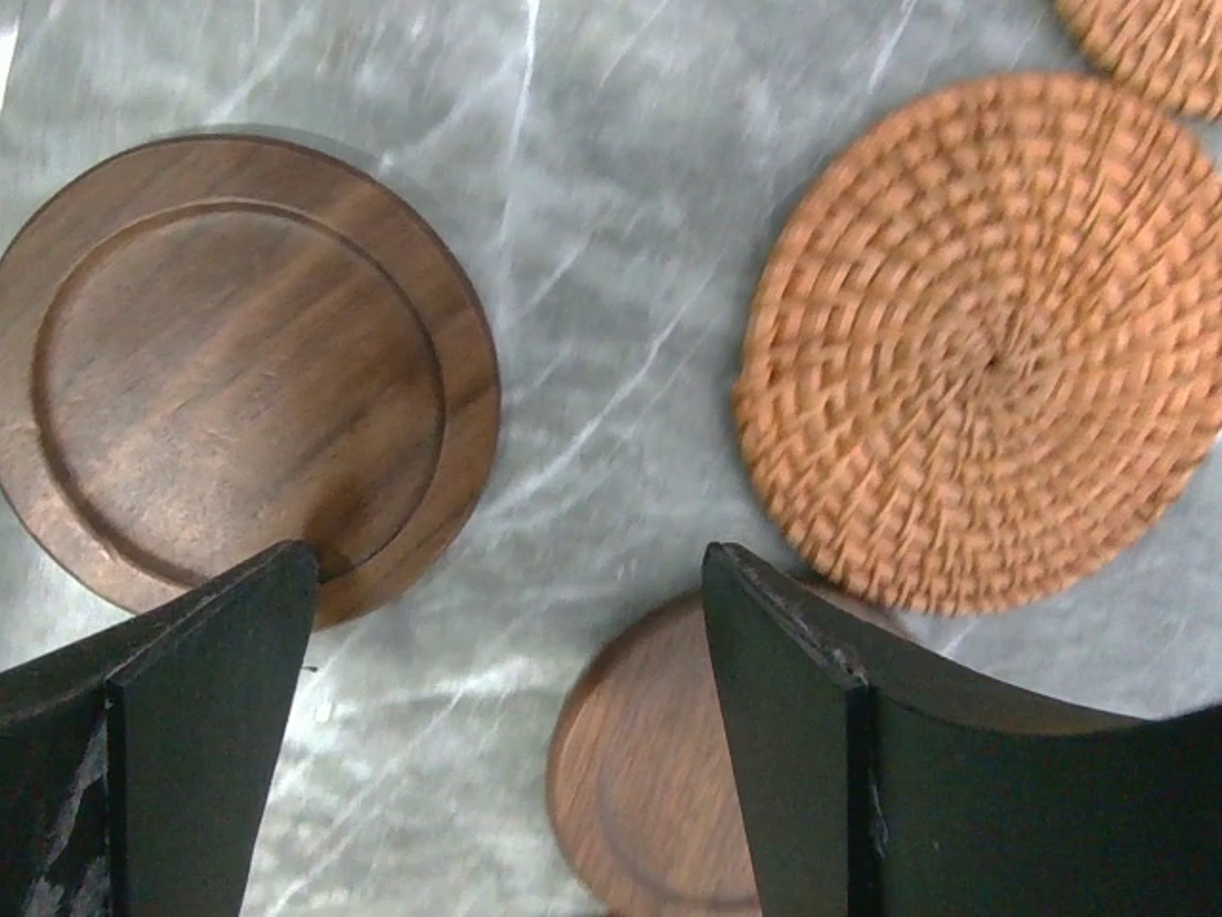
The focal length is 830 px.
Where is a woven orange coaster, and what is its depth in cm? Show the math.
Position in the image: (991, 348)
Edges: (835, 579), (1150, 107)
Apparent span = sqrt((1150 - 835)^2 + (579 - 107)^2) = 567 px
Real span: about 10.7 cm
Depth = focal length * real span / apparent span = 830 * 10.7 / 567 = 15.7 cm
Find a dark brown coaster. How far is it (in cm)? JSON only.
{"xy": [239, 390], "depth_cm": 14.5}
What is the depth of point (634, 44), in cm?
14.4
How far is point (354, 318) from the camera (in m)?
0.14
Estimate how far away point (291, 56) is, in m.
0.14
